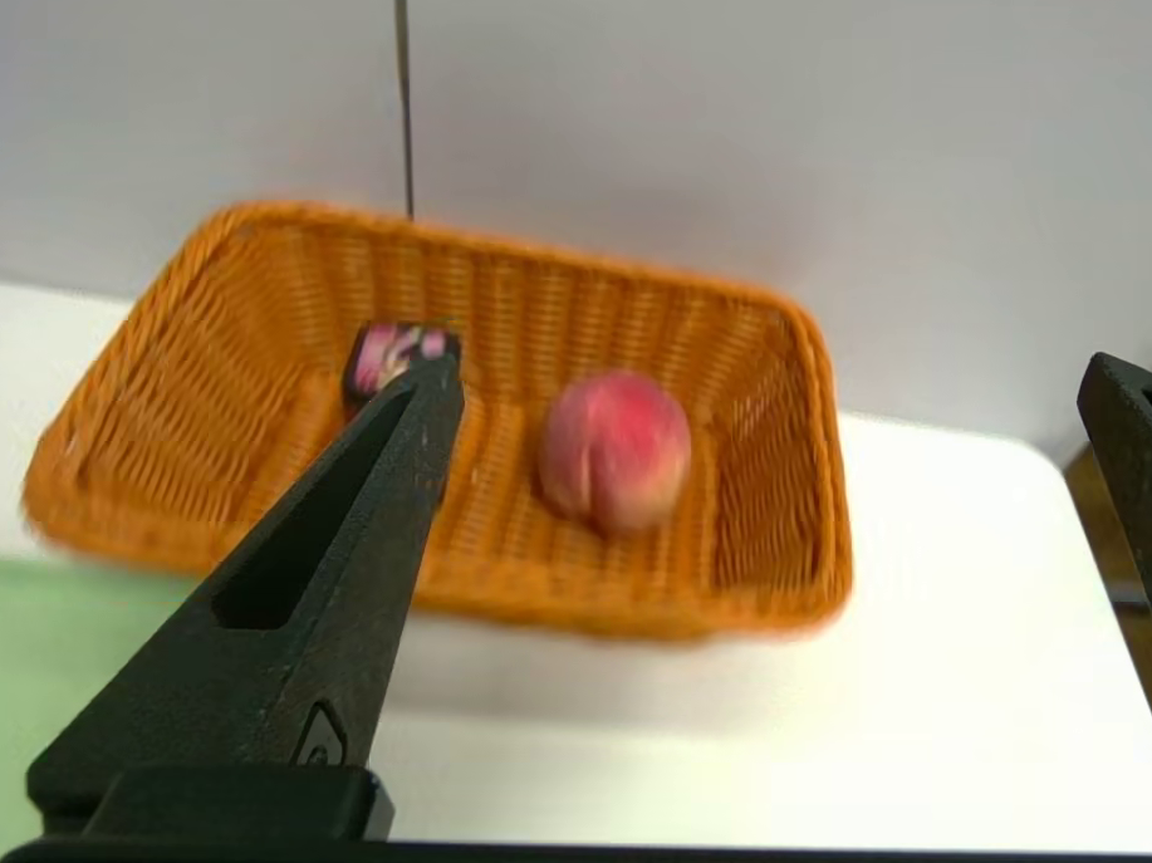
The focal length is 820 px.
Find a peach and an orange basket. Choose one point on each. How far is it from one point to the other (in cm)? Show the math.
Peach: at (616, 444), depth: about 34.5 cm
Orange basket: at (202, 412), depth: about 34.8 cm
Gap across the image: about 17.8 cm
Depth gap = 34.8 - 34.5 = 0.3 cm
Distance = sqrt(gap across the image^2 + depth gap^2) = sqrt(17.8^2 + 0.3^2) = 17.8 cm
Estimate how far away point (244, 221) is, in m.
0.369
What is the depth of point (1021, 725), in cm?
39.4
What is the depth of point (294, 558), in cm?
9.0
